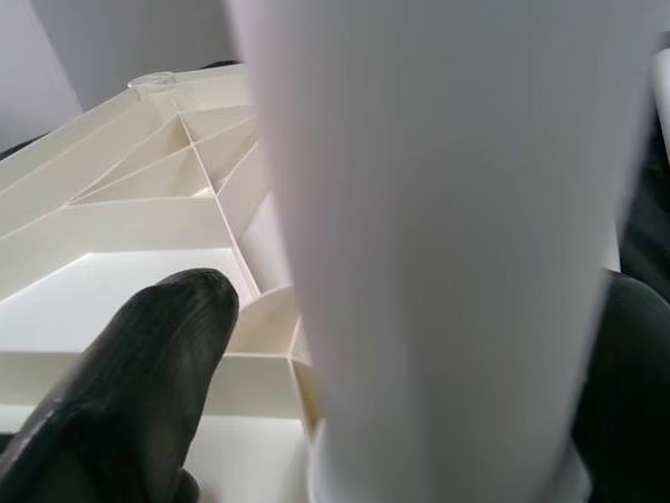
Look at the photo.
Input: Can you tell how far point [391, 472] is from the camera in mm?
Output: about 64mm
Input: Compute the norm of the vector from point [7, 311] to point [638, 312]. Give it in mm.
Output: about 261mm
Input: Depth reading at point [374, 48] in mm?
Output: about 50mm
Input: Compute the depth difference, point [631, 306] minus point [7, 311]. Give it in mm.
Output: about -156mm
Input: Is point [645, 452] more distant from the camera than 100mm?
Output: nope
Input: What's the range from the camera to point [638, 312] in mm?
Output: about 67mm
